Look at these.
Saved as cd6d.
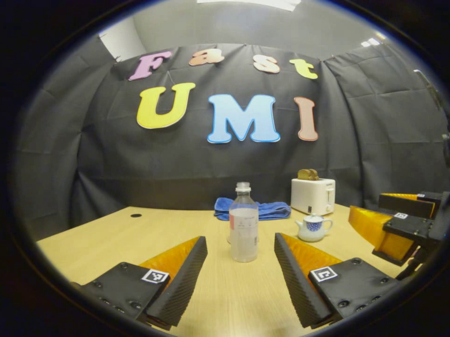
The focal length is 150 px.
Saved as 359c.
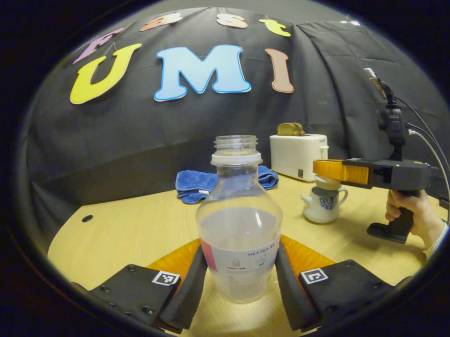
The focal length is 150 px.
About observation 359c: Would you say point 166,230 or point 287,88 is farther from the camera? point 287,88
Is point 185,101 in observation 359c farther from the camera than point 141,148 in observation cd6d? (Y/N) N
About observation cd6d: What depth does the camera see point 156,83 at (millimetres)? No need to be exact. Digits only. 756
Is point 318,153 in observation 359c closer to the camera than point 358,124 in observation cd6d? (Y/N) Y
